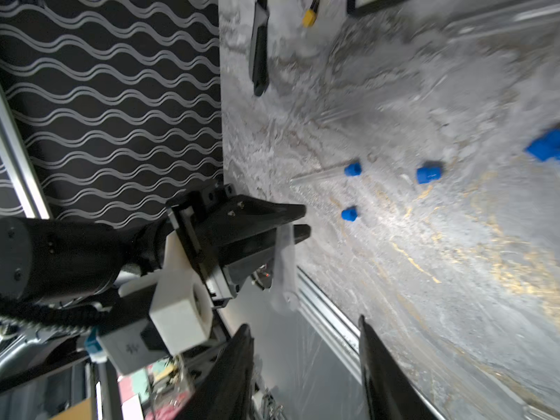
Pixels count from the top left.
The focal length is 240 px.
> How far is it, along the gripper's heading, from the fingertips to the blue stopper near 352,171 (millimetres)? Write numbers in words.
Two hundred thirty millimetres
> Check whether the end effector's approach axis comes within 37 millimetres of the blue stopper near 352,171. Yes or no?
No
